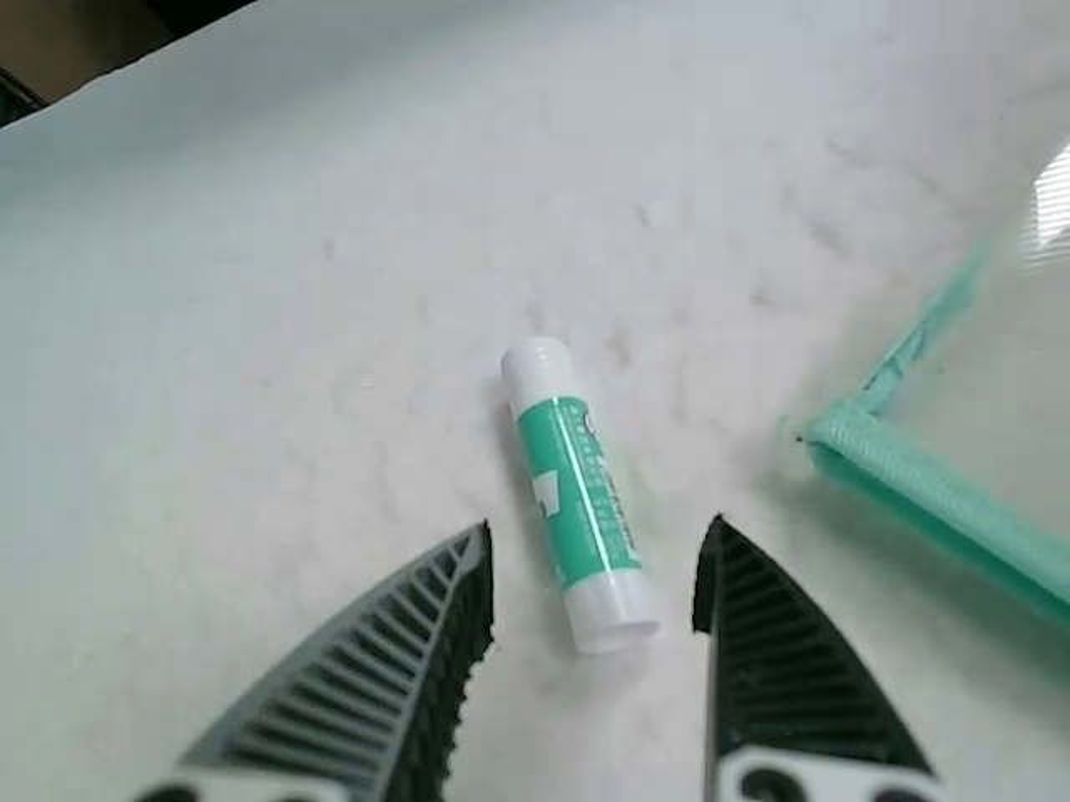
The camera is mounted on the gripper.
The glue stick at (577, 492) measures 2 centimetres across.
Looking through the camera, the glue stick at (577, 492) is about 19 centimetres away.
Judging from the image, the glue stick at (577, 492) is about 9 centimetres long.
